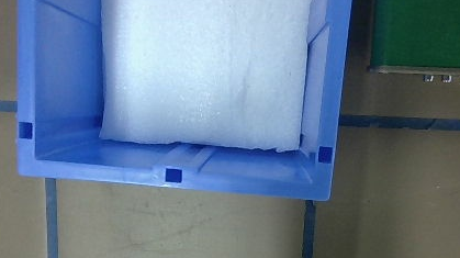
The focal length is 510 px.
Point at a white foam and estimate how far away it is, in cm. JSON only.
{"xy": [206, 11], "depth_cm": 40.3}
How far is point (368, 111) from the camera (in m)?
0.449
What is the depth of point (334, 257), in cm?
47.5
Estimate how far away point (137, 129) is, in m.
0.419
